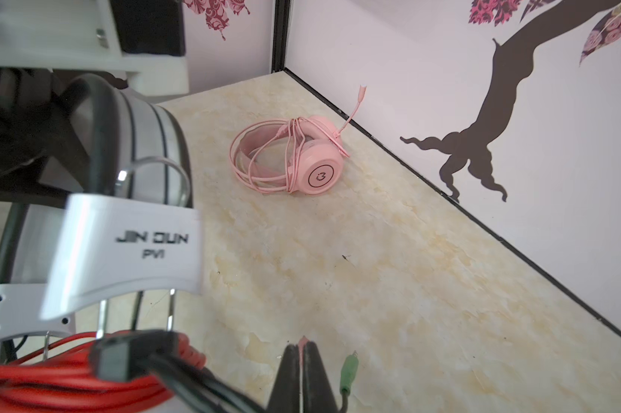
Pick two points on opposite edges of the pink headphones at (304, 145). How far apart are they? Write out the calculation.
Real size ≈ 15.3 cm
Opposite edges: (295, 118), (321, 193)
Size in pixels = √((321 − 295)² + (193 − 118)²) = 79 px
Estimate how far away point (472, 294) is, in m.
0.433
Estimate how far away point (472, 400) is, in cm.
33.9
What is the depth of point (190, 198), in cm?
10.6
